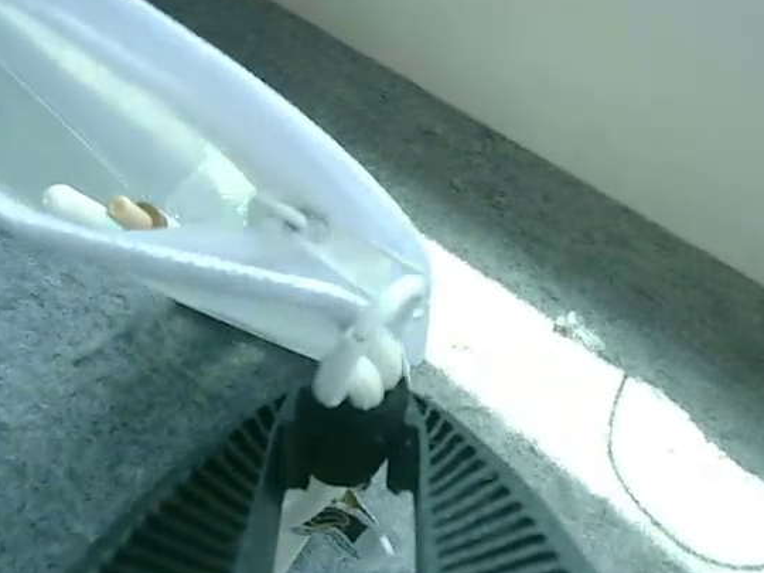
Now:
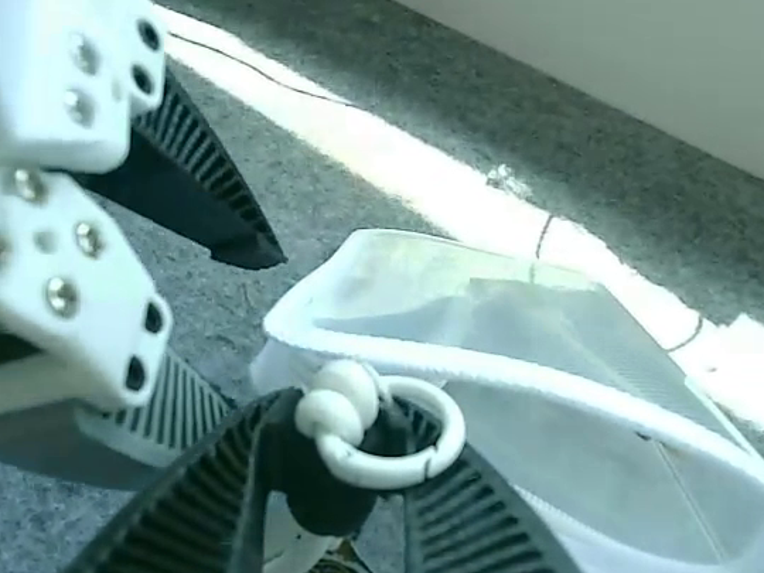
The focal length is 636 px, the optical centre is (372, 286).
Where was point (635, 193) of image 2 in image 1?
[719, 351]
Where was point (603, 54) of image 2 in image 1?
[684, 189]
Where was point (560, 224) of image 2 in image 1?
[636, 386]
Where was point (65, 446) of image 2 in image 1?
on the gripper
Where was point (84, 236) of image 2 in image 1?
moved
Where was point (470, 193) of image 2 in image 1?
[535, 340]
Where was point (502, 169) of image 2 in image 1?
[572, 316]
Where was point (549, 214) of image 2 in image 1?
[623, 373]
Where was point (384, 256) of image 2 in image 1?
hidden
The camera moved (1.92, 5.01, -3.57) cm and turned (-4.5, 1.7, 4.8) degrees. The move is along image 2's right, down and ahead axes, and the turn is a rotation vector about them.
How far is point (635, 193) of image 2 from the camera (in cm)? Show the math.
In image 1: (719, 351)
Lens distortion: small
Without the rotation = (719, 351) rotated by (4.5, -1.7, -4.8) degrees = (696, 272)
Disparity in y = 272 - 193 = 79 px
Pixels from centre = 272 - 286 = -14 px
Depth = (focal length * move down - pixels from centre * move ahead) / disparity = (636 * 5.01 - (-14) * (-3.57)) / 79 = (3186.36 - 49.98) / 79 = 3136.38 / 79 = 39.7 cm
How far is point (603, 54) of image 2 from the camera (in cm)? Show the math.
In image 1: (684, 189)
Lens distortion: small
Without the rotation = (684, 189) rotated by (4.5, -1.7, -4.8) degrees = (655, 114)
Disparity in y = 114 - 54 = 60 px
Pixels from centre = 114 - 286 = -172 px
Depth = (focal length * move down - pixels from centre * move ahead) / disparity = (636 * 5.01 - (-172) * (-3.57)) / 60 = (3186.36 - 614.04) / 60 = 2572.32 / 60 = 42.9 cm
